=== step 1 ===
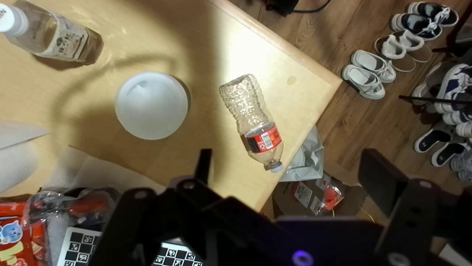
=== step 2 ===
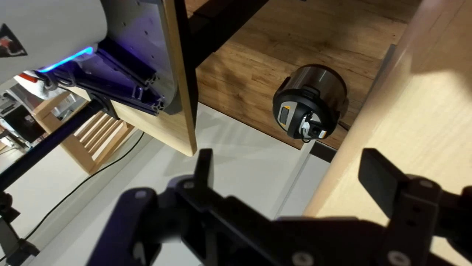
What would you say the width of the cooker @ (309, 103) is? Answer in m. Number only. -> 0.303
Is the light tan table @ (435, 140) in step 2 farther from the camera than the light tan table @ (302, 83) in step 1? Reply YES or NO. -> NO
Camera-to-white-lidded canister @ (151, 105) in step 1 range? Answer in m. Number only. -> 0.326
